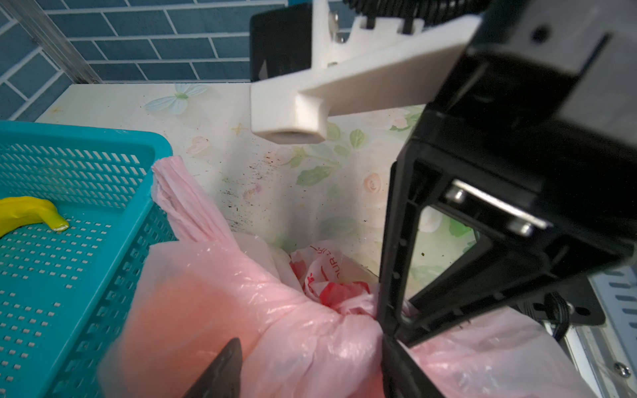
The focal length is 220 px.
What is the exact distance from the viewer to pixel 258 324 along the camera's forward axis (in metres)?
0.09

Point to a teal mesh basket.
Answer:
[86, 138]

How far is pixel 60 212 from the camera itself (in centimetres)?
30.0

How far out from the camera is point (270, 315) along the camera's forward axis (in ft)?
0.31

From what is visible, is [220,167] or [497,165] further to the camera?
[220,167]

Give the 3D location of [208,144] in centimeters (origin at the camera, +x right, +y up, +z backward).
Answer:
(-15.9, 10.6, -34.8)

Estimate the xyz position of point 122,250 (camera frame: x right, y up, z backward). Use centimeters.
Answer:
(-12.7, -2.1, -15.1)

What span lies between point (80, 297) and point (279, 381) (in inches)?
5.49

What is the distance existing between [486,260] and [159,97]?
0.53 m

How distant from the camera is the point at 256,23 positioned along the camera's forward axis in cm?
9.8

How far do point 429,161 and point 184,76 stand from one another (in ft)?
1.94

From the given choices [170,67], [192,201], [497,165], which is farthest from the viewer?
[170,67]

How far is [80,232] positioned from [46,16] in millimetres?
446

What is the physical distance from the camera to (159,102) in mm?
409

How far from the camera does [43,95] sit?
1.466ft

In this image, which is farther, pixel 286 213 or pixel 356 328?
pixel 286 213

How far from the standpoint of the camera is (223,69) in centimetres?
47.0

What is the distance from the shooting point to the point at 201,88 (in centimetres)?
41.9
